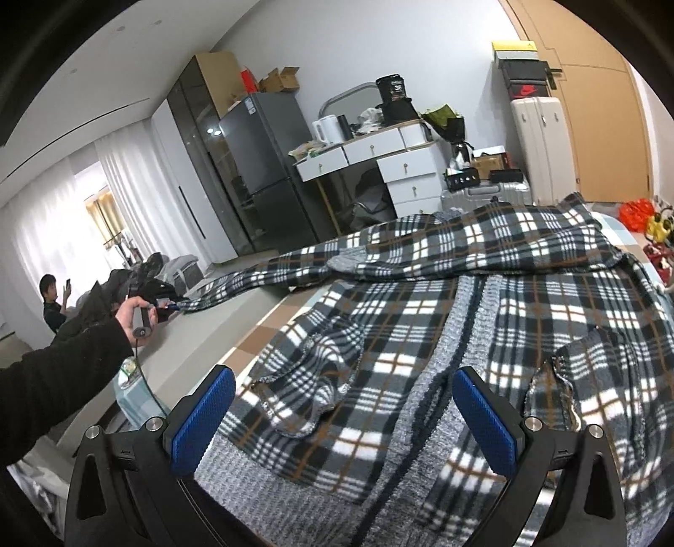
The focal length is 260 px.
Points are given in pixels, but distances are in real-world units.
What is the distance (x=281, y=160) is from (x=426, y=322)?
171.1cm

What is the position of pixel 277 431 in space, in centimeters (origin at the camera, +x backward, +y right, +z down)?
(-21.9, -6.4, 13.4)

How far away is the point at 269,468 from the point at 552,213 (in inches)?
19.73

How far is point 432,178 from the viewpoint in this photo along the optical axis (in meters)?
1.274

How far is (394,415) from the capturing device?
0.201m

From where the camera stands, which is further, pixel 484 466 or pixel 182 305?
pixel 182 305

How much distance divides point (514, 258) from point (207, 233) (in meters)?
2.981

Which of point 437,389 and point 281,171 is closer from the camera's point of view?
point 437,389

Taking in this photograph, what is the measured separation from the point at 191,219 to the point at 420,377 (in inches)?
123.44

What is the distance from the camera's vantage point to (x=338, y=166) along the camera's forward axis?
1.480m

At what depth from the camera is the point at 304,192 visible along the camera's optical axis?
1.772 m

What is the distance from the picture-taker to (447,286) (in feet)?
1.077

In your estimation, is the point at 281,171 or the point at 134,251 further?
the point at 134,251

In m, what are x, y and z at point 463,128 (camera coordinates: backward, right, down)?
(-1.164, 0.664, -0.899)

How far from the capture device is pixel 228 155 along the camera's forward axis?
1913 mm

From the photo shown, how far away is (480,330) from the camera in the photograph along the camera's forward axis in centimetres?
23.8

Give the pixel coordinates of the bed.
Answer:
(270,328)

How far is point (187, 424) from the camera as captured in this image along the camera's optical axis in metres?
0.065
